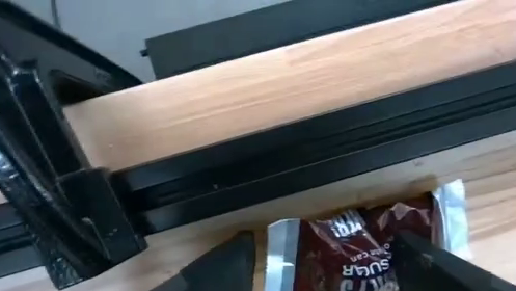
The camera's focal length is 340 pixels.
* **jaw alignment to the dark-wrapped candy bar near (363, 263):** Right: 1.0 centimeters and down: 0.2 centimeters.
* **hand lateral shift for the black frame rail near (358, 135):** Right: 0.6 centimeters.
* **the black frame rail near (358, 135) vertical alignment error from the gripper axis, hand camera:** Up: 3.8 centimeters.
